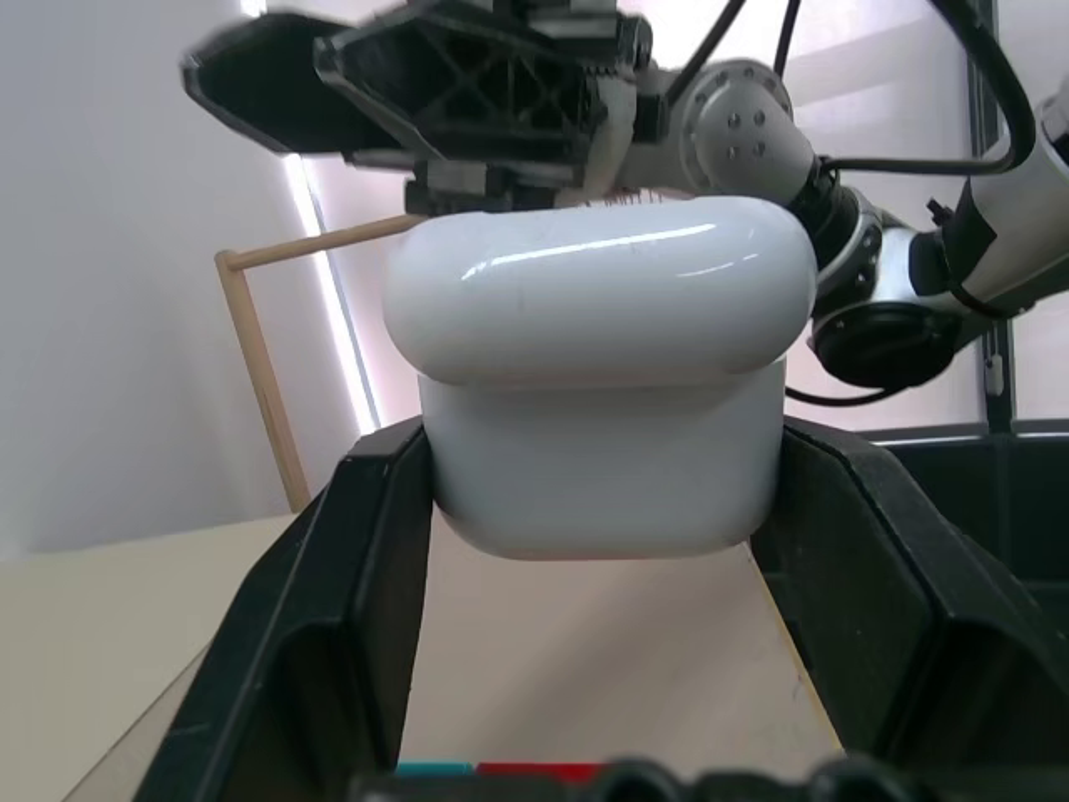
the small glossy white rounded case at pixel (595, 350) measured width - 4.7 centimetres
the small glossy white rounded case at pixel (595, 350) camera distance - 7.5 centimetres
